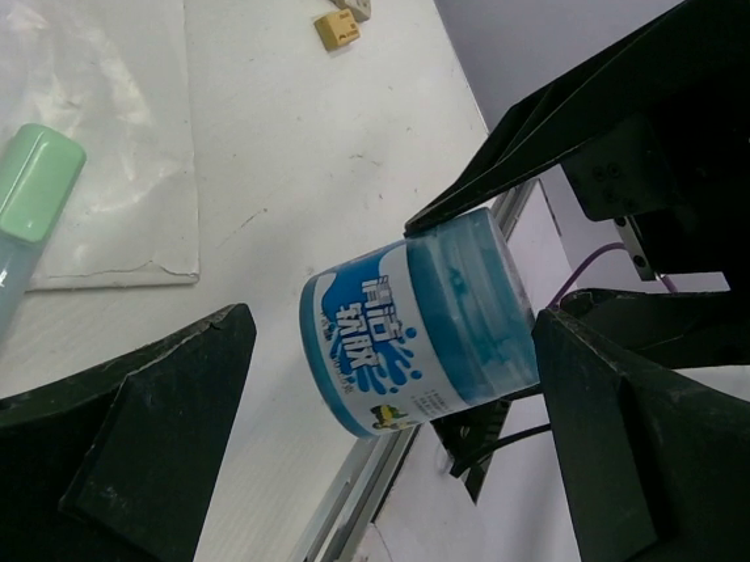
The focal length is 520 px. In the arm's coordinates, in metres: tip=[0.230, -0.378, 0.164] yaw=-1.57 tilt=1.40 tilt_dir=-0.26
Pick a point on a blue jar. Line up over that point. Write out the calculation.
Blue jar: pixel (414, 328)
Where the gripper would land: (131, 363)
Error right in the image ≈ 0.016 m
Error up in the image ≈ 0.001 m
Image right, in the arm's axes = (cos(yaw), sin(yaw)) = (cos(-1.57), sin(-1.57)) = (0.001, -1.000)
Image up, in the arm's axes = (-sin(yaw), cos(yaw)) = (1.000, 0.001)
Move = error right × image right + error up × image up = 0.016 × (0.001, -1.000) + 0.001 × (1.000, 0.001) = (0.001, -0.016) m
Goal = tip + move = (0.230, -0.378) + (0.001, -0.016) = (0.231, -0.394) m
Distance to move = √(0.001² + (-0.016)²) = 0.016 m
Lined up before the move (within 0.02 m)? 0.016 < 0.02, so yes
